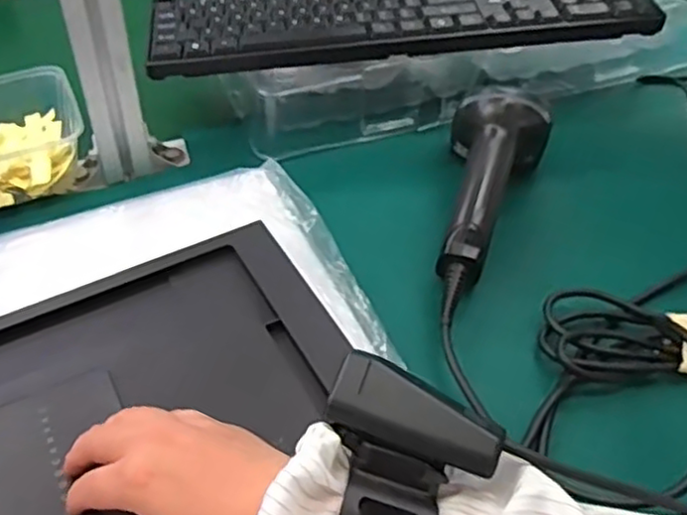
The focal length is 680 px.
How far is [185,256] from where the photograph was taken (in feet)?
1.483

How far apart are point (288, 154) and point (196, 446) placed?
32.0 cm

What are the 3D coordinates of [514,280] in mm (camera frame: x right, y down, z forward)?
(114, 16, 501)

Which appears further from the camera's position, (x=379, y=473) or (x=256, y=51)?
(x=256, y=51)

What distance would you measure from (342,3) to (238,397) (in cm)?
36.0

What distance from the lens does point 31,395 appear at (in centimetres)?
36.5

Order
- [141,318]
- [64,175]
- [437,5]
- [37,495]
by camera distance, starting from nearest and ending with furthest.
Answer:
[37,495] → [141,318] → [64,175] → [437,5]

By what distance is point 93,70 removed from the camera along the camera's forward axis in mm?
471

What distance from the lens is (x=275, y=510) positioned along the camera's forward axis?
0.247 m

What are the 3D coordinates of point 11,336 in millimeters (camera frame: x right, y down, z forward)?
(-209, 50, 401)

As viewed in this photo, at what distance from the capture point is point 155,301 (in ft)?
1.391

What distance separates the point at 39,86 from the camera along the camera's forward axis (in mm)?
600

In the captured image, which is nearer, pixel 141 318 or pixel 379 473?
pixel 379 473

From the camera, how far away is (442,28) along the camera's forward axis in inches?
22.24

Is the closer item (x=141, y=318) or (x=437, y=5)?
(x=141, y=318)

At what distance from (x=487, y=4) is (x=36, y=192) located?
0.393 meters

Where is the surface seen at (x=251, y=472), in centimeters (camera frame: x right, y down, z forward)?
(-3.9, 9.0, 28.1)

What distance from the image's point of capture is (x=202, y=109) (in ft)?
2.036

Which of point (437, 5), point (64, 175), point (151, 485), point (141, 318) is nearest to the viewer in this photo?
point (151, 485)

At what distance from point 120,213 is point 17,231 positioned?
0.258 ft

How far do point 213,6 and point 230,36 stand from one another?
0.055 meters

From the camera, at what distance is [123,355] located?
1.274 ft

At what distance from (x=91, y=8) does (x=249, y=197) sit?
0.568 feet
